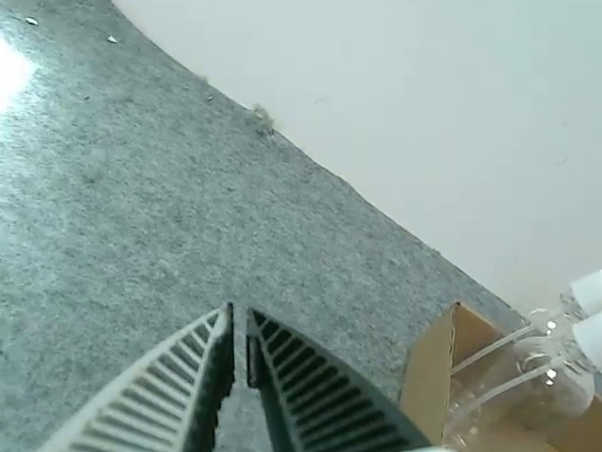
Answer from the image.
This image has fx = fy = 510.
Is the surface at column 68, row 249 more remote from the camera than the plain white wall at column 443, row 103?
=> Nope
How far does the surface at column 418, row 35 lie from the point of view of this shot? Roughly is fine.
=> Maybe 435 millimetres.
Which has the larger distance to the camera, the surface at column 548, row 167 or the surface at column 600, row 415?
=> I'd go with the surface at column 548, row 167.
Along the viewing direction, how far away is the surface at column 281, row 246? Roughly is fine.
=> Roughly 303 millimetres.
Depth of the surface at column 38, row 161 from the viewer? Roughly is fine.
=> About 266 millimetres.
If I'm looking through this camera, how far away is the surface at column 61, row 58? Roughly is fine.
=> It's 340 millimetres away.
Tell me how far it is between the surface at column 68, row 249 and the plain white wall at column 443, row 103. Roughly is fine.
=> Approximately 333 millimetres.
